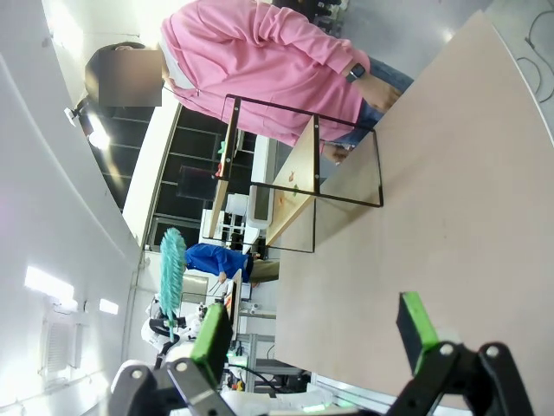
The z-distance from the camera to the shelf at [303, 173] is 0.66 meters.
The z-distance from the camera to the surface at [290, 272] is 1.28 meters.
The z-distance from the camera to the surface at [95, 172] is 2.96 meters.
The z-distance from the camera to the surface at [164, 187] is 5.05 meters.
The z-distance from the camera to the surface at [138, 133] is 4.97 meters.
